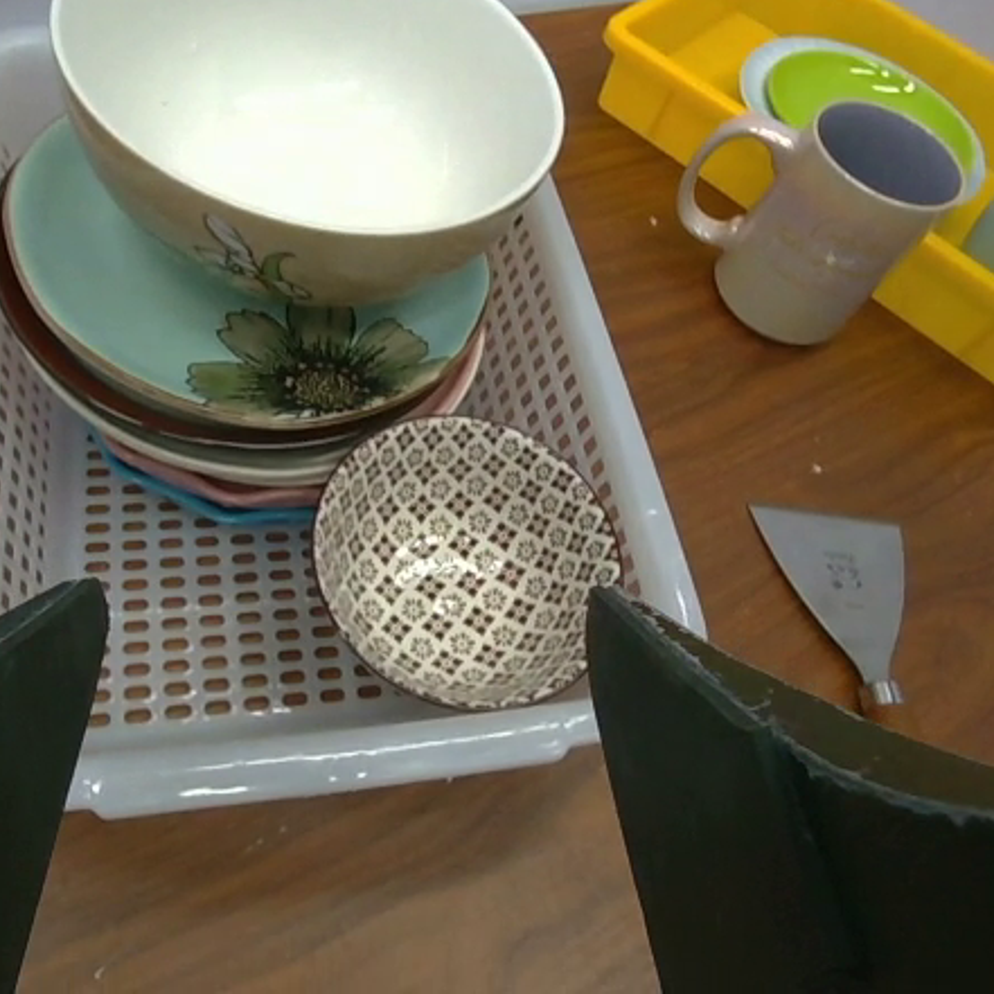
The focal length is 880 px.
How far from the tips of my gripper is the white lattice bin at pixel (233,699)?
Answer: approximately 230 mm
Give the along-axis distance from the fingertip plane to the large cream bowl at pixel (303,102).
Answer: approximately 283 mm
How far does the small patterned bowl at pixel (463,544) lie from the point of view of this shot?
Answer: approximately 372 mm
Which direction and how far sideways to align the fingertips with the small patterned bowl at pixel (463,544)?
Answer: 40 mm to the right
Which way is the large cream bowl at pixel (303,102) from the fingertips, left or right, and how far?
Answer: 27 mm to the left
